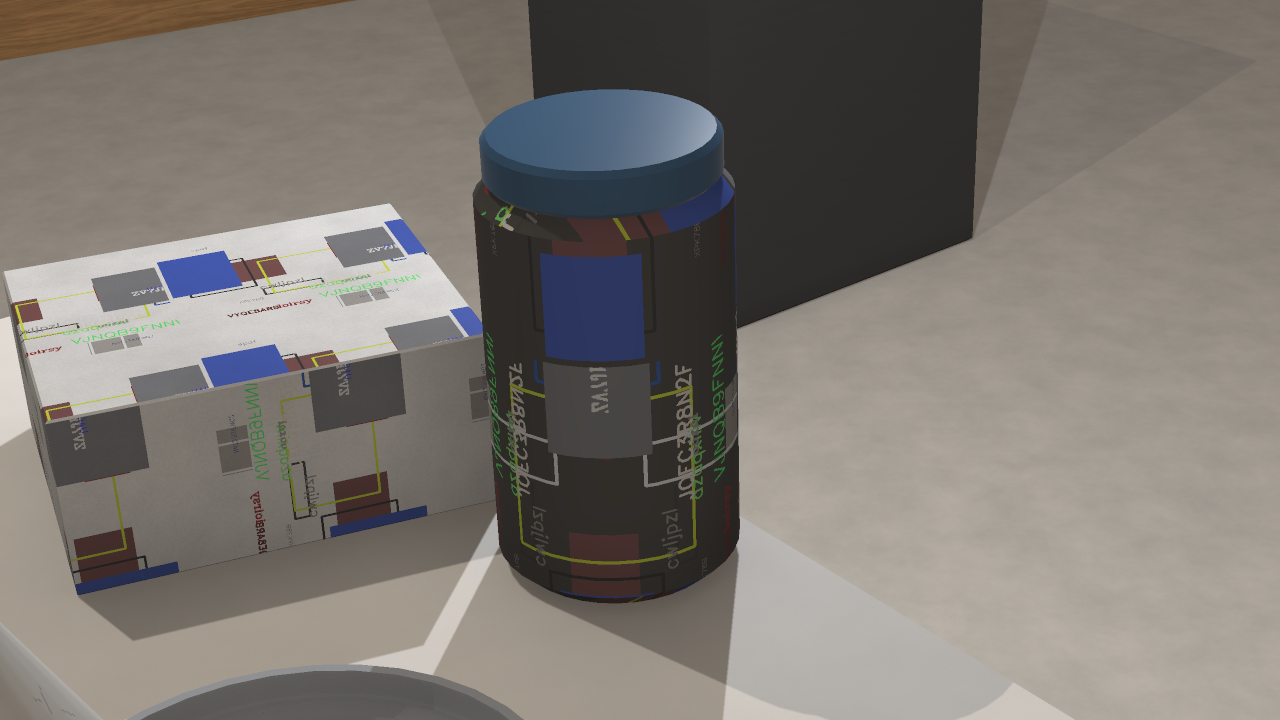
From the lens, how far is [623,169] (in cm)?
58.7

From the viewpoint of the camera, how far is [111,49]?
130.88 inches

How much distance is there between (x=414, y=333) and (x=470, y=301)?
5.677 feet

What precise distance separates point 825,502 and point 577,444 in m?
1.371

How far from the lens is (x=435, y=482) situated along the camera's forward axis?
27.63 inches

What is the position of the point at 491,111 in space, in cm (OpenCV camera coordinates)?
(-21.9, -36.6, 299.8)

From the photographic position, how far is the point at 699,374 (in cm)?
62.3

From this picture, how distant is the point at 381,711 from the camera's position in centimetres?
56.6

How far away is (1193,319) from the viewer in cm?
230.4

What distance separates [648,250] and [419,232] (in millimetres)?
2033

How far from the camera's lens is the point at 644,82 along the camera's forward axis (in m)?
2.258

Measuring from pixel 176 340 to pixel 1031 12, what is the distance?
282.0cm

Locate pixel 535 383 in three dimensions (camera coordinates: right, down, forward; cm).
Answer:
(-3.2, 0.7, 61.9)

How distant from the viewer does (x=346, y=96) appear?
3.079m

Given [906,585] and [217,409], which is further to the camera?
[906,585]

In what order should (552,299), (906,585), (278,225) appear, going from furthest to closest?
(906,585) > (278,225) > (552,299)

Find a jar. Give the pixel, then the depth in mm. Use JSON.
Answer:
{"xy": [610, 341], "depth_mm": 605}

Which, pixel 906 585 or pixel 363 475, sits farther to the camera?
pixel 906 585
